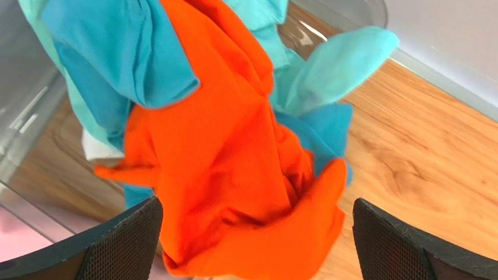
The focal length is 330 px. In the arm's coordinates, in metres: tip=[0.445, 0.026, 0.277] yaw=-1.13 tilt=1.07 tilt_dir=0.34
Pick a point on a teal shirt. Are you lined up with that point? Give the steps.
Teal shirt: pixel (119, 46)
Where the gripper would land, going straight down: (228, 215)
Offset right in the image ≈ -0.091 m
Offset up in the image ≈ 0.125 m
Image right, in the arm's axes = (cos(yaw), sin(yaw)) = (cos(-1.13), sin(-1.13)) = (0.427, -0.904)
Image up, in the arm's axes = (-sin(yaw), cos(yaw)) = (0.904, 0.427)
Move = offset right × image right + offset up × image up = -0.091 × (0.427, -0.904) + 0.125 × (0.904, 0.427) = (0.074, 0.136) m
Target = tip + move = (0.445, 0.026) + (0.074, 0.136) = (0.519, 0.162) m
Length of the move = √(0.074² + 0.136²) = 0.155 m
Lined up (within 0.02 m)? 0.155 ≥ 0.02, so no
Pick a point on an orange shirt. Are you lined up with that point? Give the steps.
Orange shirt: pixel (233, 168)
Where the gripper would land, going straight down: (228, 215)
Offset right in the image ≈ 0.004 m
Offset up in the image ≈ 0.038 m
Image right, in the arm's axes = (cos(yaw), sin(yaw)) = (cos(-1.13), sin(-1.13)) = (0.427, -0.904)
Image up, in the arm's axes = (-sin(yaw), cos(yaw)) = (0.904, 0.427)
Move = offset right × image right + offset up × image up = 0.004 × (0.427, -0.904) + 0.038 × (0.904, 0.427) = (0.036, 0.013) m
Target = tip + move = (0.445, 0.026) + (0.036, 0.013) = (0.481, 0.039) m
Length of the move = √(0.036² + 0.013²) = 0.038 m
Lined up (within 0.02 m)? 0.038 ≥ 0.02, so no
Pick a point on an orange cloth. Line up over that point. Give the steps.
Orange cloth: pixel (256, 206)
Where the gripper would land, going straight down: (228, 215)
Offset right in the image ≈ 0.023 m
Offset up in the image ≈ 0.007 m
Image right, in the arm's axes = (cos(yaw), sin(yaw)) = (cos(-1.13), sin(-1.13)) = (0.427, -0.904)
Image up, in the arm's axes = (-sin(yaw), cos(yaw)) = (0.904, 0.427)
Move = offset right × image right + offset up × image up = 0.023 × (0.427, -0.904) + 0.007 × (0.904, 0.427) = (0.016, -0.018) m
Target = tip + move = (0.445, 0.026) + (0.016, -0.018) = (0.461, 0.008) m
Length of the move = √(0.016² + (-0.018)²) = 0.024 m
Lined up before moving (within 0.02 m)? 0.024 ≥ 0.02, so no
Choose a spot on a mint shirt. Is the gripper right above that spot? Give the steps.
Mint shirt: pixel (333, 65)
Where the gripper would land, going straight down: (228, 215)
Offset right in the image ≈ 0.117 m
Offset up in the image ≈ 0.168 m
Image right, in the arm's axes = (cos(yaw), sin(yaw)) = (cos(-1.13), sin(-1.13)) = (0.427, -0.904)
Image up, in the arm's axes = (-sin(yaw), cos(yaw)) = (0.904, 0.427)
Move = offset right × image right + offset up × image up = 0.117 × (0.427, -0.904) + 0.168 × (0.904, 0.427) = (0.202, -0.034) m
Target = tip + move = (0.445, 0.026) + (0.202, -0.034) = (0.647, -0.008) m
Length of the move = √(0.202² + (-0.034)²) = 0.205 m
Lined up (within 0.02 m)? 0.205 ≥ 0.02, so no
